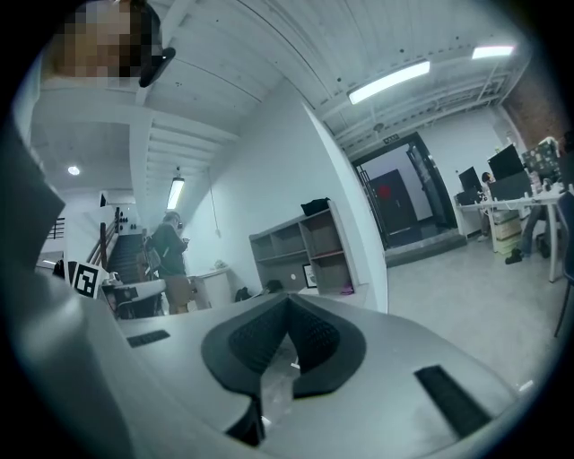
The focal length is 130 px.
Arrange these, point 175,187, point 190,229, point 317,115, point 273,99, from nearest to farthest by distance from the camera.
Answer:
point 273,99 < point 317,115 < point 175,187 < point 190,229

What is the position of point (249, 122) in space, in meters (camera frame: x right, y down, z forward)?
(-0.488, -1.288, 1.425)

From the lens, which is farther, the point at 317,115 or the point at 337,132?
the point at 337,132

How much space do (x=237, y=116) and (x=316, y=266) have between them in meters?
1.992

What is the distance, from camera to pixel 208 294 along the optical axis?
1297 millimetres

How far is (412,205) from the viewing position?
150.46 inches

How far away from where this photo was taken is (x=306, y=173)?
1.019m

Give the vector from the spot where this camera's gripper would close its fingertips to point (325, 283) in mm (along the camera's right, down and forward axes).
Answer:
(290, 407, 856)

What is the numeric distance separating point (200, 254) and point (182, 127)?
2464 mm

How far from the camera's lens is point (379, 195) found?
4506 mm

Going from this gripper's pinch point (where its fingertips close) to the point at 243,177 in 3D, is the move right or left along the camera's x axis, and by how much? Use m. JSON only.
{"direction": "left", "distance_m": 0.528}

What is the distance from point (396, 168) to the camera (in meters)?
3.714

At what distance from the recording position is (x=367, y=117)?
5.605 feet

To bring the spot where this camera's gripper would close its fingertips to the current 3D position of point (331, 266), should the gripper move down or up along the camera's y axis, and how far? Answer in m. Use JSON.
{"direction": "down", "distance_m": 0.264}

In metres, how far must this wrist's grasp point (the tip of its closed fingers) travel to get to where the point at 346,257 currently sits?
0.755

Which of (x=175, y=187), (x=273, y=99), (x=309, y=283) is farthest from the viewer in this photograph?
(x=175, y=187)

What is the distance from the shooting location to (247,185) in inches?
57.39

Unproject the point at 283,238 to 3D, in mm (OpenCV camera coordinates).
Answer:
(-40, 134, 1199)

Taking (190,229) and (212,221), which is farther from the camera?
(190,229)

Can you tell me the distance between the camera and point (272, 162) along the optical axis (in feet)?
4.014

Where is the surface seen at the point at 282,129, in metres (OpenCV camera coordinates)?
(-0.051, -0.904, 1.127)

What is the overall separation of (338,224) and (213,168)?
2250mm

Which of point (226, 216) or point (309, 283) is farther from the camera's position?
point (226, 216)

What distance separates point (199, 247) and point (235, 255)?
157.2 centimetres

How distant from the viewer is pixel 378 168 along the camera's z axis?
4181 millimetres

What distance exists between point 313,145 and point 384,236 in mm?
3174

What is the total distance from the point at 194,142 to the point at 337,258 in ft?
7.719
